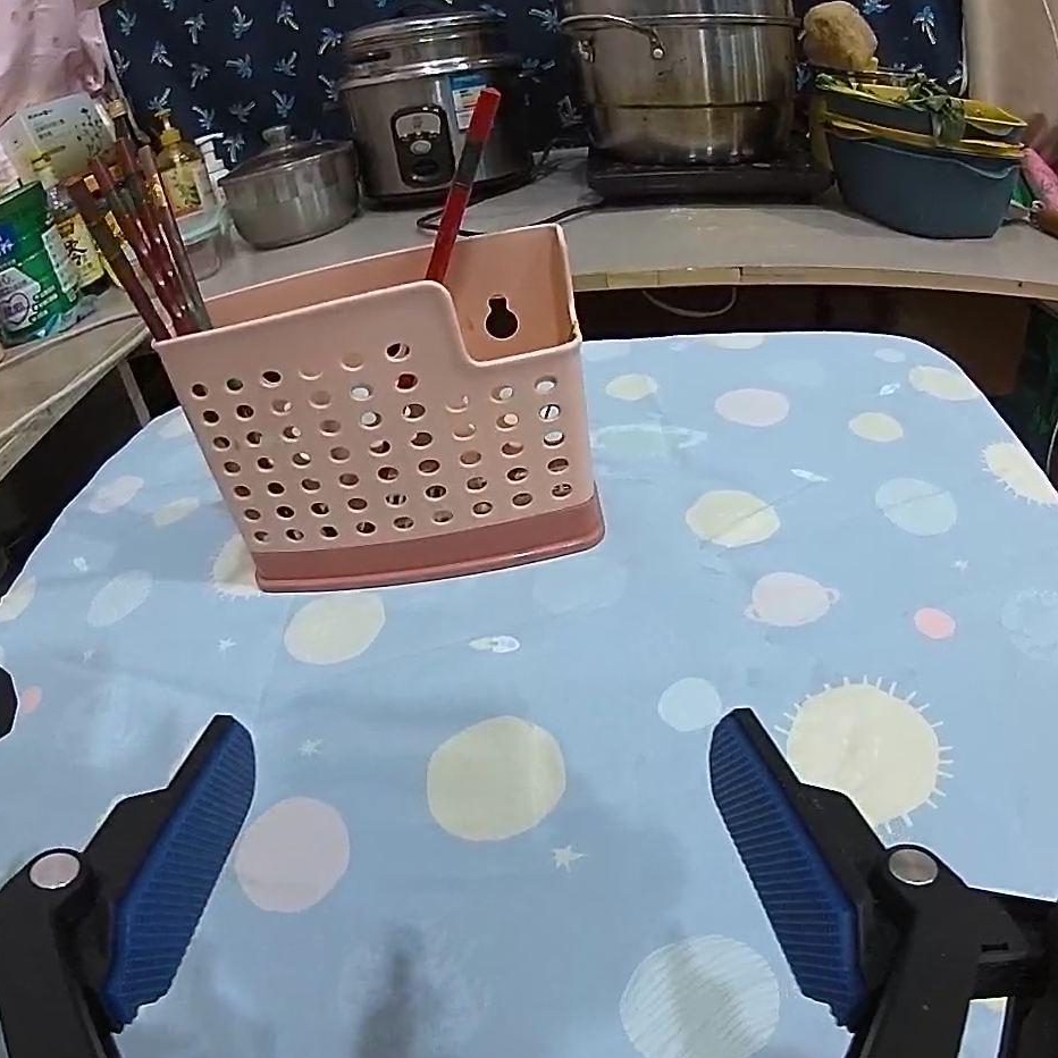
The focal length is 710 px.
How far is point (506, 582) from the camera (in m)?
0.33
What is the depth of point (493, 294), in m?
0.32
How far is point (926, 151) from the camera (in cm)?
48.7
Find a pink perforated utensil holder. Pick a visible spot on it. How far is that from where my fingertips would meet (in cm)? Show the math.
Where the fingertips would meet: at (488, 737), depth ~ 12.9 cm
Pink perforated utensil holder: at (394, 452), depth ~ 30.6 cm
Forward = object depth - fingertip depth = 30.6 - 12.9 = 17.7 cm
Right of the fingertips ~ -4.0 cm
Down from the fingertips ~ -7.7 cm
Total distance = sqrt(forward**2 + right**2 + down**2) = sqrt(17.7**2 + (-4.0)**2 + (-7.7)**2) = 19.7 cm
